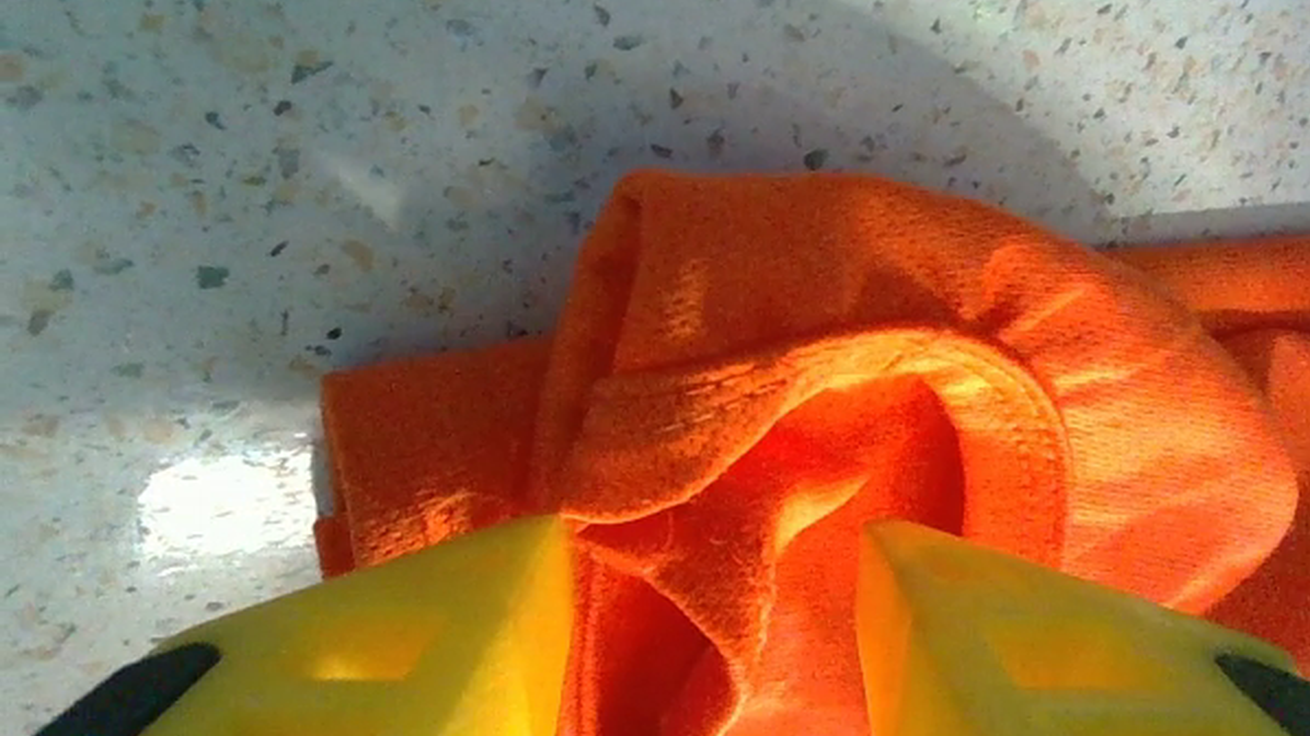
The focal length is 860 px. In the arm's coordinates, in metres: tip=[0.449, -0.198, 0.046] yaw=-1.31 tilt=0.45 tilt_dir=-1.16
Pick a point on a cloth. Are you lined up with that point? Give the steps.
Cloth: pixel (785, 362)
Going straight down, the gripper lands at: (712, 563)
Error right in the picture ≈ 0.008 m
Error up in the picture ≈ 0.024 m
Picture right, in the arm's axes = (cos(yaw), sin(yaw)) = (cos(-1.31), sin(-1.31)) = (0.258, -0.966)
Picture up, in the arm's axes = (-sin(yaw), cos(yaw)) = (0.966, 0.258)
Move = error right × picture right + error up × picture up = 0.008 × (0.258, -0.966) + 0.024 × (0.966, 0.258) = (0.025, -0.002) m
Target = tip + move = (0.449, -0.198) + (0.025, -0.002) = (0.474, -0.200) m
Distance to move = √(0.025² + (-0.002)²) = 0.025 m
Lined up (within 0.02 m)? 0.025 ≥ 0.02, so no
